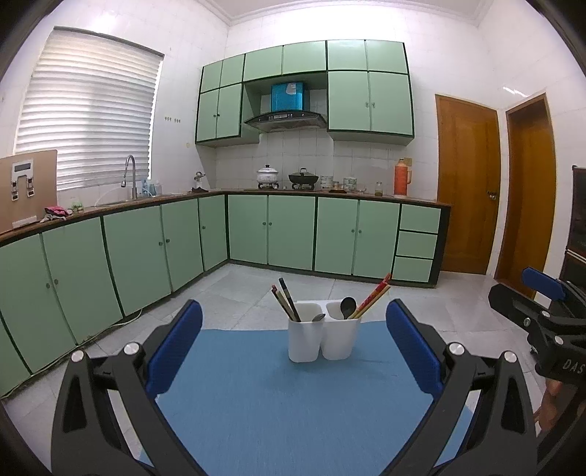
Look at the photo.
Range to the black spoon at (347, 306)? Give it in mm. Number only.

473

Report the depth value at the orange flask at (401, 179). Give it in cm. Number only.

175.4

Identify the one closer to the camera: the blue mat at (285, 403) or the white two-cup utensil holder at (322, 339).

blue mat

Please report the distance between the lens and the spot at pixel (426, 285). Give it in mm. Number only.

1819

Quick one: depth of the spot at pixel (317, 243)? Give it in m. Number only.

2.060

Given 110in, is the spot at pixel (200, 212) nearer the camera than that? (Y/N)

Y

